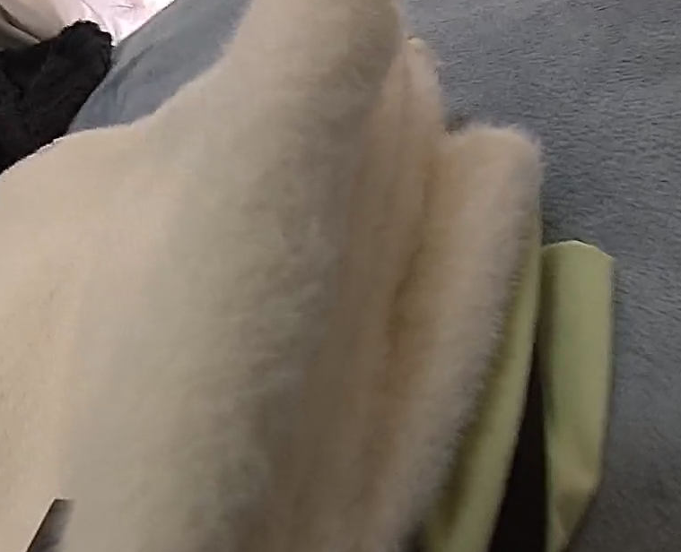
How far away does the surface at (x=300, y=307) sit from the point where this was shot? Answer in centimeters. 7.9 centimeters from the camera.
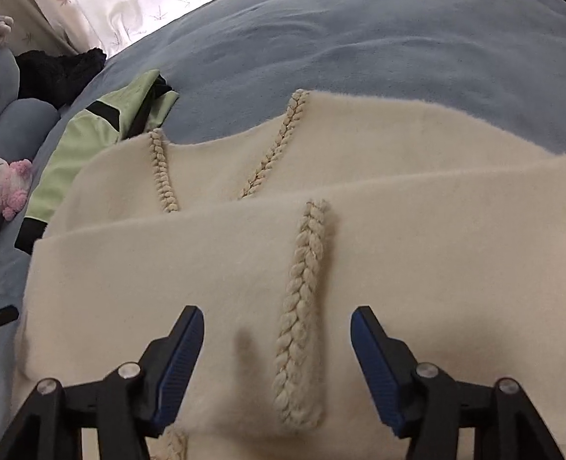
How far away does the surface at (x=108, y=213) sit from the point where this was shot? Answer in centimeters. 27.8 centimeters from the camera.
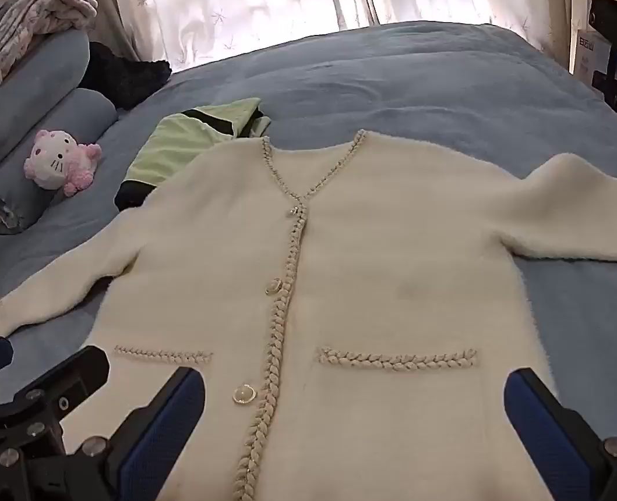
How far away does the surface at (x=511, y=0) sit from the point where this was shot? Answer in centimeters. 92.6 centimeters from the camera.
